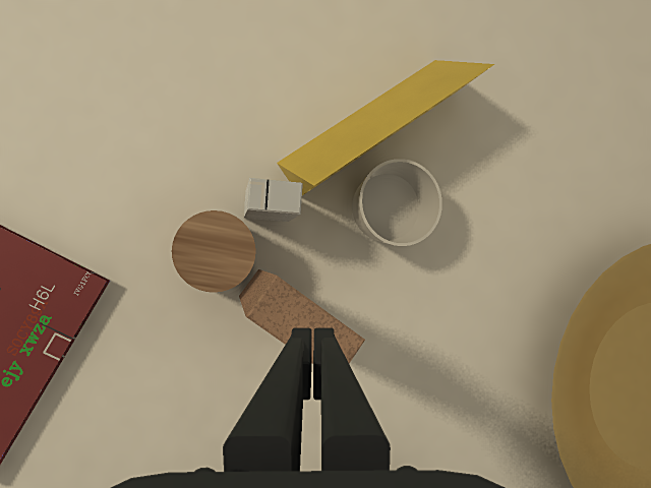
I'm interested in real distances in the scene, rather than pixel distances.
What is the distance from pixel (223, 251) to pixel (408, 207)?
12.7 centimeters
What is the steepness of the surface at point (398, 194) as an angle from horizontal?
0°
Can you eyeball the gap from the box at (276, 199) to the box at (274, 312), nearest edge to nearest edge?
3.1 centimeters
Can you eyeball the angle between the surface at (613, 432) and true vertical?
90°
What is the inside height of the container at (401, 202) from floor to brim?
2.5 centimeters
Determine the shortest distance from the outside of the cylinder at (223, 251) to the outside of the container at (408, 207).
6.5 centimeters
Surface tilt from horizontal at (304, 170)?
62°
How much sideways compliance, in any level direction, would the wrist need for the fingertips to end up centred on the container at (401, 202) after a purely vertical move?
9.7 centimeters
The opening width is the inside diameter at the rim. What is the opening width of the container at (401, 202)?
4.9 centimeters
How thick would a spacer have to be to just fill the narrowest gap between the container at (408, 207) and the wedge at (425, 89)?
1.1 centimeters
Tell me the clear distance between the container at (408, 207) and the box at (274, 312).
5.6 centimeters
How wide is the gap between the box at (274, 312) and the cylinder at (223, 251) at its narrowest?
0.5 centimeters
